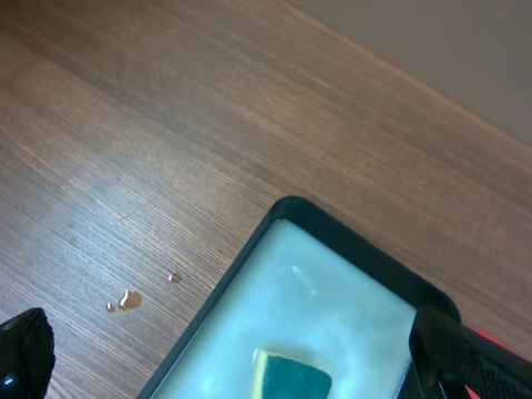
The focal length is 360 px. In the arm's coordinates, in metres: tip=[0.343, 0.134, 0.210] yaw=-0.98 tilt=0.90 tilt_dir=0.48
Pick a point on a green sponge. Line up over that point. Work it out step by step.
Green sponge: at (287, 378)
Spot straight below the gripper: (194, 354)
Offset right in the picture ≈ 0.070 m
Offset up in the picture ≈ -0.017 m
Picture right, in the arm's axes = (cos(yaw), sin(yaw)) = (cos(-0.98), sin(-0.98)) = (0.557, -0.830)
Picture up, in the arm's axes = (-sin(yaw), cos(yaw)) = (0.830, 0.557)
Move = offset right × picture right + offset up × picture up = 0.070 × (0.557, -0.830) + (-0.017) × (0.830, 0.557) = (0.025, -0.068) m
New position = tip + move = (0.343, 0.134) + (0.025, -0.068) = (0.368, 0.066) m
Length of the move = √(0.025² + (-0.068)²) = 0.072 m
Lined up before the move (within 0.02 m)? 0.072 ≥ 0.02, so no
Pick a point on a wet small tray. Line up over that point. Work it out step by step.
Wet small tray: at (314, 299)
Spot straight below the gripper: (194, 354)
Offset right in the picture ≈ 0.106 m
Offset up in the picture ≈ 0.047 m
Picture right, in the arm's axes = (cos(yaw), sin(yaw)) = (cos(-0.98), sin(-0.98)) = (0.557, -0.830)
Picture up, in the arm's axes = (-sin(yaw), cos(yaw)) = (0.830, 0.557)
Move = offset right × picture right + offset up × picture up = 0.106 × (0.557, -0.830) + 0.047 × (0.830, 0.557) = (0.098, -0.062) m
New position = tip + move = (0.343, 0.134) + (0.098, -0.062) = (0.441, 0.072) m
Length of the move = √(0.098² + (-0.062)²) = 0.116 m
Lined up before the move (within 0.02 m)? 0.116 ≥ 0.02, so no
